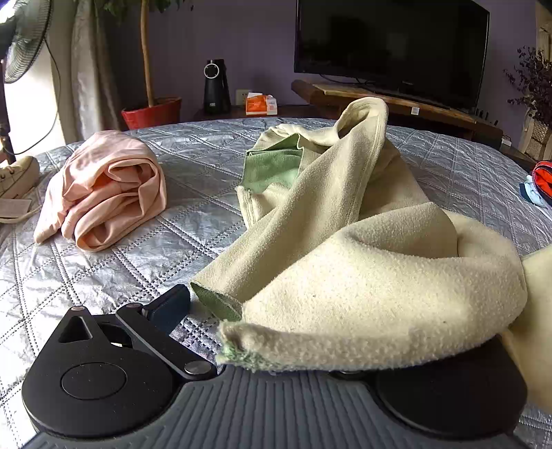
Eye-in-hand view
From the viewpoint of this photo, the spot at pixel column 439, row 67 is 80 centimetres away.
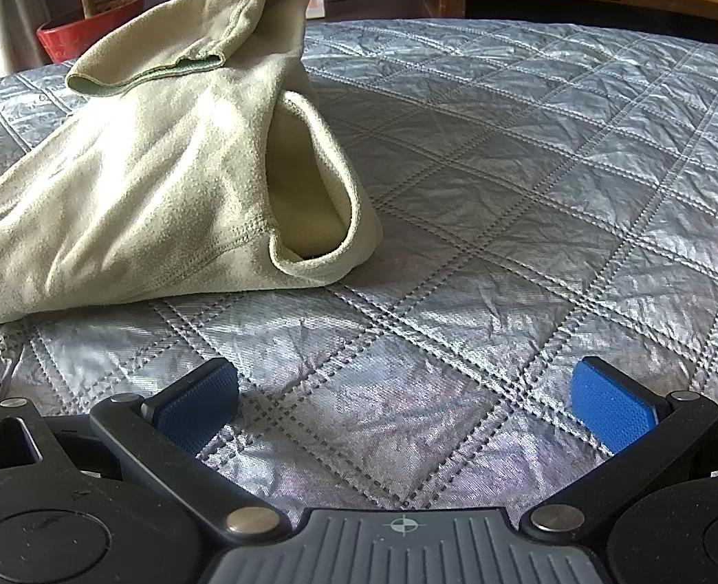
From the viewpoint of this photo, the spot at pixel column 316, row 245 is 15 centimetres away.
